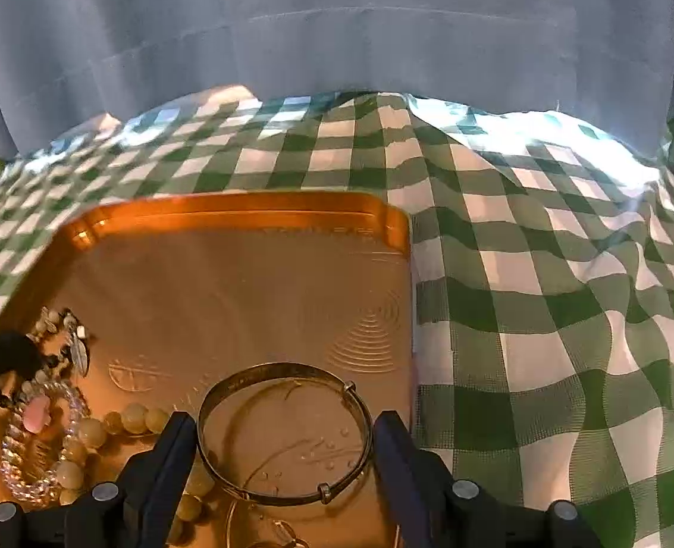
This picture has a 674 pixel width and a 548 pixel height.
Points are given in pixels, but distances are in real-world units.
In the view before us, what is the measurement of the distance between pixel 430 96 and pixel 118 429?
1.164ft

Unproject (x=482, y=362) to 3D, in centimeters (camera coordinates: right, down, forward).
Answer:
(6.4, 3.6, 14.7)

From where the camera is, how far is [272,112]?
1.231ft

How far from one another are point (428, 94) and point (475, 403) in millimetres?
289

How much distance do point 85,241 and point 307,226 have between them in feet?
0.575

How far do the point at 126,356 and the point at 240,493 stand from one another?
95 millimetres

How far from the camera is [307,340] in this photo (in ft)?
0.533

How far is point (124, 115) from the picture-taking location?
15.38 inches

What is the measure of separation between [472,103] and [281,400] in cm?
31.1

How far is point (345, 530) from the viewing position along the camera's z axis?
10.2cm

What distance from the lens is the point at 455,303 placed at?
0.168 m

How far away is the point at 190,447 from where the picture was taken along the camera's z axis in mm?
95

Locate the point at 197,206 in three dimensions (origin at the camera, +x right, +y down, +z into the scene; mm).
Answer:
(-91, -47, 230)

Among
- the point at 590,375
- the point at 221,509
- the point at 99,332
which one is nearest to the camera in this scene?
the point at 221,509

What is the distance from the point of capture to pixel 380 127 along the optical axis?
298mm

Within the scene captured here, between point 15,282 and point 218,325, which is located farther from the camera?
point 15,282

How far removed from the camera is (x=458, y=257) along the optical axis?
0.191 meters

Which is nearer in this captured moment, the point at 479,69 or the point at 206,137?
the point at 479,69

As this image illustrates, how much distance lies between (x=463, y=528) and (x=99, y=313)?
209mm

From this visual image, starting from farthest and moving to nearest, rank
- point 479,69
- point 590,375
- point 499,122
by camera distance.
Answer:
point 499,122
point 479,69
point 590,375

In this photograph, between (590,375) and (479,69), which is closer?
(590,375)

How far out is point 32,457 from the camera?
0.112m

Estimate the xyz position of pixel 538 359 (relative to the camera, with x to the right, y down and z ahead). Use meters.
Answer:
(0.092, 0.035, 0.145)
